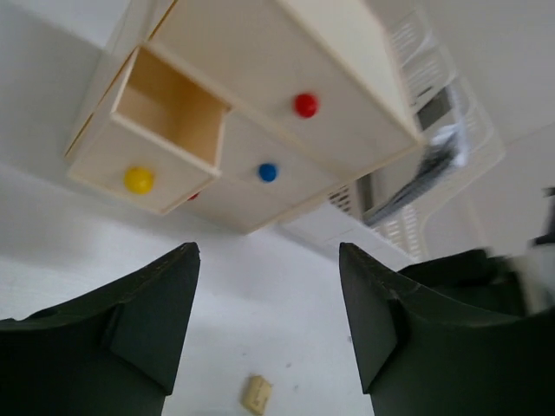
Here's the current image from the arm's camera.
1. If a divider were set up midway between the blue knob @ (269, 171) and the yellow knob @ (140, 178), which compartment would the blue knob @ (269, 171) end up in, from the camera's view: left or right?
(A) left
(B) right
(B) right
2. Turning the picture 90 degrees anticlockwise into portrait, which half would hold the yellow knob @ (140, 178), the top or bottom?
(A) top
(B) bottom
(B) bottom
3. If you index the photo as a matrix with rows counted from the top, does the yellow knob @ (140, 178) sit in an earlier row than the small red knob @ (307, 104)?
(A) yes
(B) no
(B) no
